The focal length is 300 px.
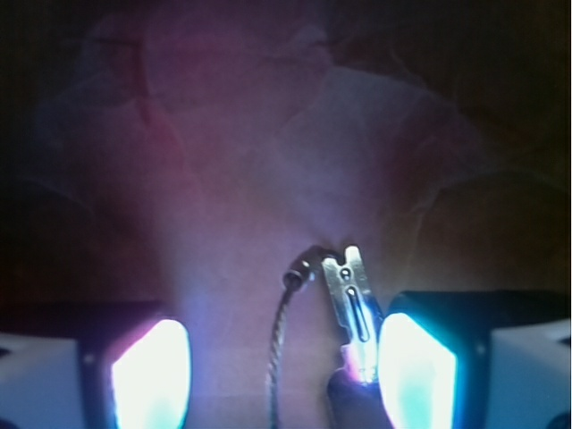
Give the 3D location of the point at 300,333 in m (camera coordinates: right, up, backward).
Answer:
(0.006, -0.025, -0.064)

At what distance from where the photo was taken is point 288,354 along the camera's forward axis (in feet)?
0.205

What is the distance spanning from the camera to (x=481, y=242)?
69mm

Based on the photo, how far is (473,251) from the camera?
0.069 metres

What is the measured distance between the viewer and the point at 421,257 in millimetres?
67

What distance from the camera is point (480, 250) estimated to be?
0.069 meters

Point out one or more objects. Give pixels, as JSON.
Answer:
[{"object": "silver keys", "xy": [350, 299]}]

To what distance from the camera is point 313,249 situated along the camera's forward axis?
6.4cm

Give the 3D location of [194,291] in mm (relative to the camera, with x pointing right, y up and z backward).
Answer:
(-16, -15, -61)

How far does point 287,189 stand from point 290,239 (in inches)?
0.43

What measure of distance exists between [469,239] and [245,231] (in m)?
0.054

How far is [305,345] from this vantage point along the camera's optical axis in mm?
64

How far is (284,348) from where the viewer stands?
63 mm

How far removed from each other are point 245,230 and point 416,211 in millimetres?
39

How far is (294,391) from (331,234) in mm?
34
